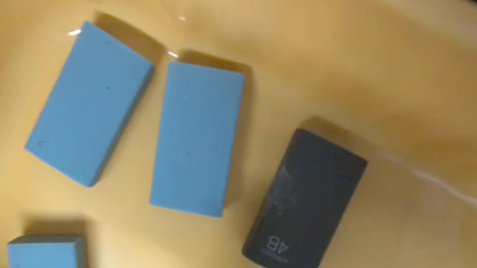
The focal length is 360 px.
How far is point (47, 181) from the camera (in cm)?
12.4
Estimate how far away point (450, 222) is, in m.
0.122
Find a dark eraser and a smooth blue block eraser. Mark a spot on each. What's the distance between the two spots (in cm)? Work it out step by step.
Dark eraser: at (319, 174), depth ≈ 11.5 cm
Smooth blue block eraser: at (103, 77), depth ≈ 11.2 cm
Difference across the image ≈ 7.4 cm
Depth difference = 11.5 − 11.2 = 0.3 cm
Straight-line distance = √(difference across the image² + depth difference²) = √(7.4² + 0.3²) = 7.4 cm
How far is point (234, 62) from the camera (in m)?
0.114
